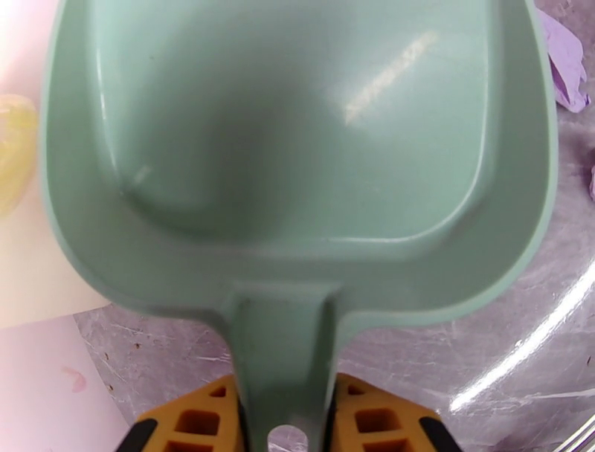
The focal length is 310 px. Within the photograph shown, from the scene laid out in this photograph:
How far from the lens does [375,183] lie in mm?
84

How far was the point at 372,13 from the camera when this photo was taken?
7.0 cm

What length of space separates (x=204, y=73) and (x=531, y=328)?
0.771ft

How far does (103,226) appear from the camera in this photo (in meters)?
0.082

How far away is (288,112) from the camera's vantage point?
0.082 m

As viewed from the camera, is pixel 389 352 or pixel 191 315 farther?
pixel 389 352

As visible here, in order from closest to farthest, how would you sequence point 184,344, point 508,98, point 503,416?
point 508,98 → point 503,416 → point 184,344

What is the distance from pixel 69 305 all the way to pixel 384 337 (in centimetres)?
33.0

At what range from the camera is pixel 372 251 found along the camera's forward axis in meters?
0.088

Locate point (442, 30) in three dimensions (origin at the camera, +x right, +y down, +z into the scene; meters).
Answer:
(0.044, -0.059, 0.067)

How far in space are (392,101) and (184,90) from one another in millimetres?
60

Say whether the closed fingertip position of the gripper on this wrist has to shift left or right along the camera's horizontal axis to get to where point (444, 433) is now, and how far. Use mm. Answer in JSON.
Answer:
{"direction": "right", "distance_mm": 34}

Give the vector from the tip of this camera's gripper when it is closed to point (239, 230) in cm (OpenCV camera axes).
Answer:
(-1.7, -4.9, 0.2)

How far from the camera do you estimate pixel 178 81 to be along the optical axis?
82mm

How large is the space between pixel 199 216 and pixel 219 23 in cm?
6.0

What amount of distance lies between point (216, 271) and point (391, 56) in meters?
0.078

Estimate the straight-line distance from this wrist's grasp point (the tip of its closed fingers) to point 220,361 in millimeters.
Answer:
216

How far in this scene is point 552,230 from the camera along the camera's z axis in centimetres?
15.0

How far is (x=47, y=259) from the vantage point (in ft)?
0.677

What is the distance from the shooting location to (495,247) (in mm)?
67

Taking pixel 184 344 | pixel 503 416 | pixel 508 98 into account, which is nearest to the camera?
pixel 508 98

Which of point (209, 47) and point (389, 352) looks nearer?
point (209, 47)

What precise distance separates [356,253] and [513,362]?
0.179 meters

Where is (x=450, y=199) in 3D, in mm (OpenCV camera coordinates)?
(47, -10, 82)

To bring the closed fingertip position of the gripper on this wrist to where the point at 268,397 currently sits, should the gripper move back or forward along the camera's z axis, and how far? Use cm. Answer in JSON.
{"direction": "back", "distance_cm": 2.1}

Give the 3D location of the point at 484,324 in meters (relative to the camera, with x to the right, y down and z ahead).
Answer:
(0.133, 0.062, 0.174)
